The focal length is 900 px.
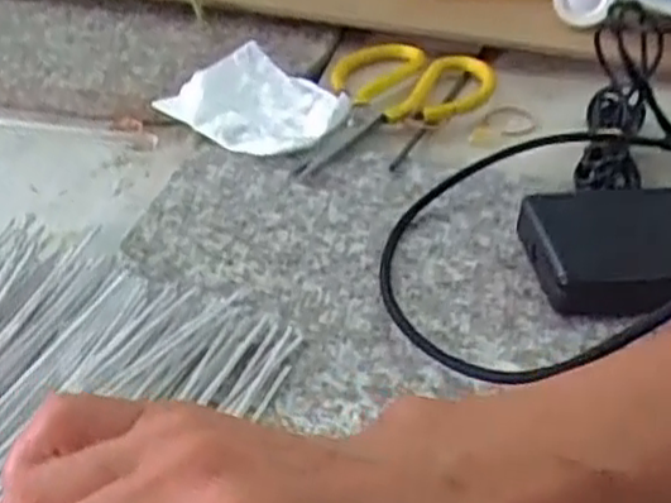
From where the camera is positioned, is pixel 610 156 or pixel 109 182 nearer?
pixel 610 156

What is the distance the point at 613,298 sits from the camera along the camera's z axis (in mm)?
430

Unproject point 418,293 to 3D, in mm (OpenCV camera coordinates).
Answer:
(41, 21, 454)

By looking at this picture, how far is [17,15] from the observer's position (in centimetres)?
70.9

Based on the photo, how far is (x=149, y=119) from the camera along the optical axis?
60.5 centimetres

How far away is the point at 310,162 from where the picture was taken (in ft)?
1.745

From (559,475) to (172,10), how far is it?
0.546 metres

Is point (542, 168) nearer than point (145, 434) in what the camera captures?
No

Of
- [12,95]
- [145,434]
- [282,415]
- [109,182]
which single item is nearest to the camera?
[145,434]

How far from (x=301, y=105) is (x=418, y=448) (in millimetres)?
363

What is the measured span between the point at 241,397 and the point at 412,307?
10.1 centimetres

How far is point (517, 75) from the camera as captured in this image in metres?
0.631

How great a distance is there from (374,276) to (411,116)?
0.161 metres

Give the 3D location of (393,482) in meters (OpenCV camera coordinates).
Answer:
(0.016, 0.064, 0.251)

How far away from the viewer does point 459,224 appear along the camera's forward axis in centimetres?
50.1

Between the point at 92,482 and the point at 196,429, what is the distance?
1.17 inches

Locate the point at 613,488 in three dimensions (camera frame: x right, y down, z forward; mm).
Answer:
(80, 69, 269)

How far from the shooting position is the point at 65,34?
0.686m

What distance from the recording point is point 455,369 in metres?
0.394

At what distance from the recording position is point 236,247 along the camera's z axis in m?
0.477

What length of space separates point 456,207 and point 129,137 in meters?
0.225

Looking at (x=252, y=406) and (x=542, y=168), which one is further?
(x=542, y=168)

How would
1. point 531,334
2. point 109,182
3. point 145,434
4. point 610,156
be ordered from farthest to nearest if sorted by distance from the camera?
point 109,182 → point 610,156 → point 531,334 → point 145,434
